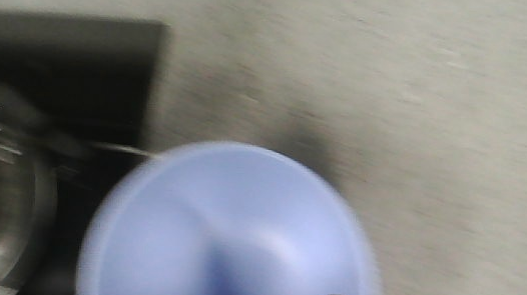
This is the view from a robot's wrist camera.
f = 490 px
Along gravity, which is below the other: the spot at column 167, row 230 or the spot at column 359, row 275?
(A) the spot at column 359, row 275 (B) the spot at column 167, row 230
B
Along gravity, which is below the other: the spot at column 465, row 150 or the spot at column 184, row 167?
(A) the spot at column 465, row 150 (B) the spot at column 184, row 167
A
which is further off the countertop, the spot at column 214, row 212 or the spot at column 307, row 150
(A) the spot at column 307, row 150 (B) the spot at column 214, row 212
B
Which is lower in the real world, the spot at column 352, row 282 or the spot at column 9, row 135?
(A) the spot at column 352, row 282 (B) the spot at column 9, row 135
B
